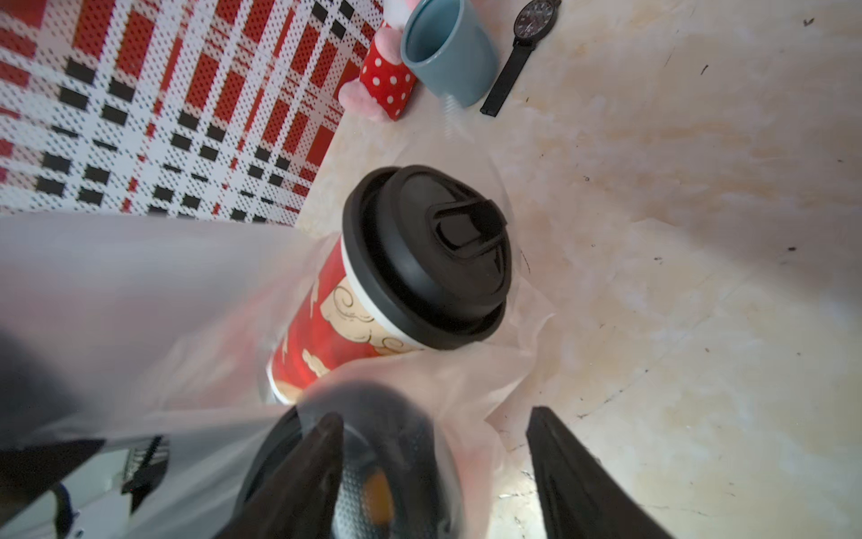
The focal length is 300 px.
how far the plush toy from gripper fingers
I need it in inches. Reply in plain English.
14.0 in, roughly.
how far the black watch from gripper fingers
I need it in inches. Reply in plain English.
13.9 in, roughly.
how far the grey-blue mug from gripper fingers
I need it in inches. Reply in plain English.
11.4 in, roughly.
